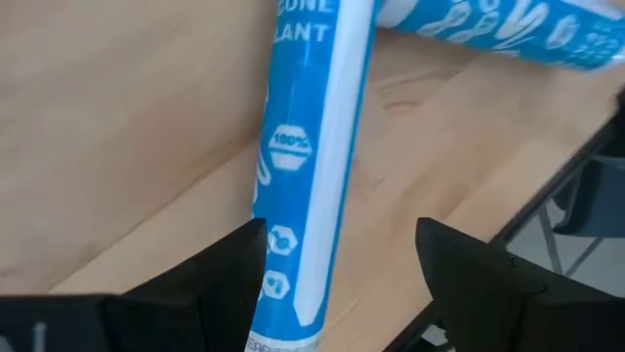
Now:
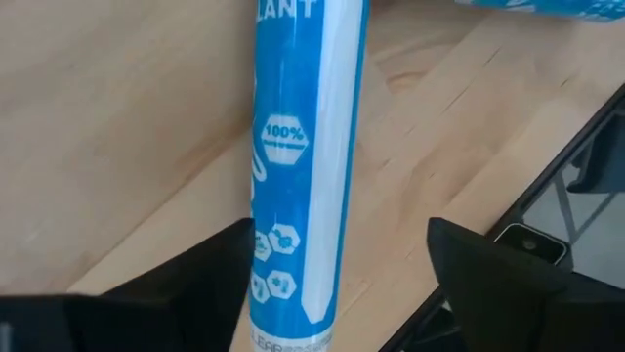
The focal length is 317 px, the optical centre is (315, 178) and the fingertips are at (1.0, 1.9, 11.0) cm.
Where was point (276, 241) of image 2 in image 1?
[274, 242]
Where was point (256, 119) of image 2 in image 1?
[265, 129]
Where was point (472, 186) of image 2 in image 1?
[458, 211]
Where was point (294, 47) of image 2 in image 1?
[305, 66]
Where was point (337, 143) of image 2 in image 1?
[338, 152]
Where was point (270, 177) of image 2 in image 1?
[273, 181]
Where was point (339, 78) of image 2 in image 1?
[343, 97]
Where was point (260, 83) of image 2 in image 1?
[271, 97]
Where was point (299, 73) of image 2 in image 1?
[308, 89]
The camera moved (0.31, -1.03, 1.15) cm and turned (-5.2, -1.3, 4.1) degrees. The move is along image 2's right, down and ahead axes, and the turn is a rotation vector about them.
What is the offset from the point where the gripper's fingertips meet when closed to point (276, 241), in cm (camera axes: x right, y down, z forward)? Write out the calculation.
In image 1: (274, 242)
Lens distortion: small
Corrected for the turn = (274, 242) rotated by (5.2, 1.3, -4.1) degrees = (285, 215)
Shift in y = 215 - 241 = -26 px
Pixels from centre = 215 - 178 = 37 px
Depth = (focal length * move down - pixels from centre * move ahead) / shift = (317 * (-1.03) - 37 * 1.15) / (-26) = (-326.51 - 42.55) / (-26) = -369.06 / (-26) = 14.2 cm
Right of the camera = (x - centre x) * depth / focal length = (276 - 315) * 14.2 / 317 = -1.7 cm
Down from the camera = (y - centre y) * depth / focal length = (241 - 178) * 14.2 / 317 = 2.8 cm
Offset = (right, down, depth) - fingertips = (-1.7, 2.8, 14.2) - (1.0, 1.9, 11.0) = (-2.7, 0.9, 3.2) cm
Between the fingers? no
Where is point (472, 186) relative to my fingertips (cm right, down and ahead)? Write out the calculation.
In image 1: (458, 211)
Lens distortion: small
Corrected for the turn = (458, 211) rotated by (5.2, 1.3, -4.1) degrees = (467, 172)
Shift in y = 172 - 186 = -14 px
Pixels from centre = 172 - 178 = -6 px
Depth = (focal length * move down - pixels from centre * move ahead) / shift = (317 * (-1.03) - (-6) * 1.15) / (-14) = (-326.51 - (-6.9)) / (-14) = -319.61 / (-14) = 22.8 cm
Right of the camera = (x - centre x) * depth / focal length = (472 - 315) * 22.8 / 317 = 11.3 cm
Down from the camera = (y - centre y) * depth / focal length = (186 - 178) * 22.8 / 317 = 0.6 cm
Offset = (right, down, depth) - fingertips = (11.3, 0.6, 22.8) - (1.0, 1.9, 11.0) = (10.3, -1.3, 11.8) cm
Between the fingers? no
